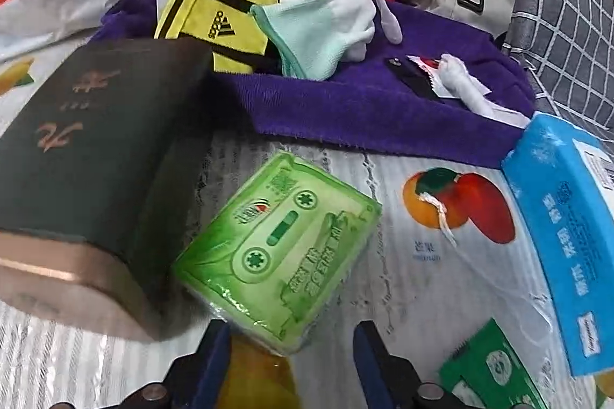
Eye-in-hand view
Left/right direction to push the purple towel at <361, 108> to the green tissue packet at <268, 263>: left.
The answer for where the purple towel at <361, 108> is vertically in the image relative to the green tissue packet at <268, 263> is up.
